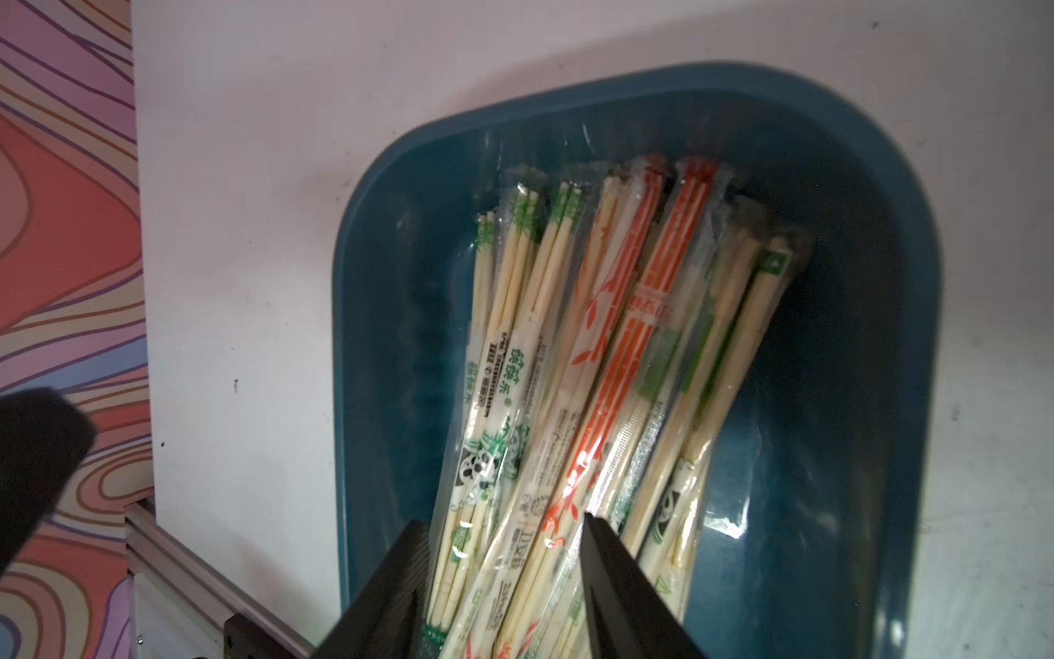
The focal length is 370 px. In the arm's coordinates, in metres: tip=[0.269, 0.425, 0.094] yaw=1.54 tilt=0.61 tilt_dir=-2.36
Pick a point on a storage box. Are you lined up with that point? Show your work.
Storage box: at (371, 319)
Going straight down, the gripper lands at: (585, 452)
Gap right in the image ~ -0.087 m
Gap up in the image ~ 0.050 m
Image right, in the arm's axes = (cos(yaw), sin(yaw)) = (cos(1.54), sin(1.54)) = (0.031, 1.000)
Image up, in the arm's axes = (-sin(yaw), cos(yaw)) = (-1.000, 0.031)
Move = gap right * image right + gap up * image up = -0.087 * (0.031, 1.000) + 0.050 * (-1.000, 0.031) = (-0.053, -0.085) m
Target = tip + move = (0.269, 0.425) + (-0.053, -0.085) = (0.216, 0.340) m
Length of the move = sqrt((-0.053)**2 + (-0.085)**2) = 0.100 m
Lined up (within 0.02 m)? 0.100 >= 0.02, so no
